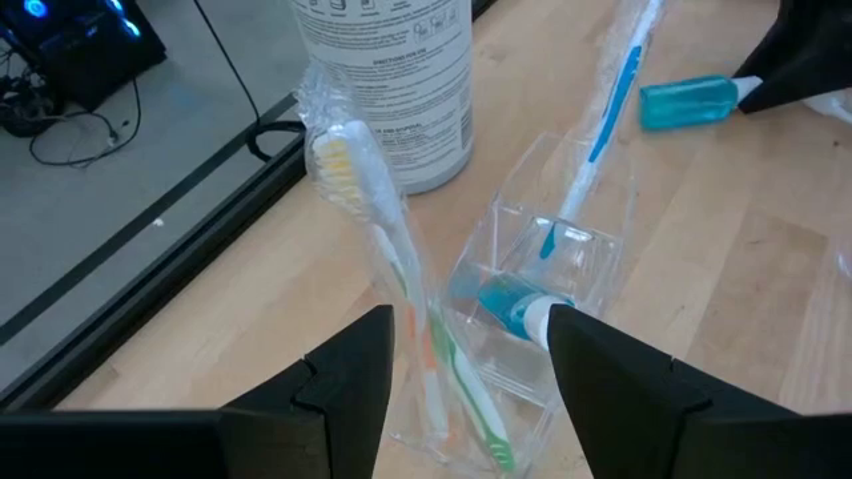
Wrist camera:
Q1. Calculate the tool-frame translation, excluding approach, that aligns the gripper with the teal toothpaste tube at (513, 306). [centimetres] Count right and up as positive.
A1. 3.7, -6.3

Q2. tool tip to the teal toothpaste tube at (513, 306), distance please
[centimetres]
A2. 14.4

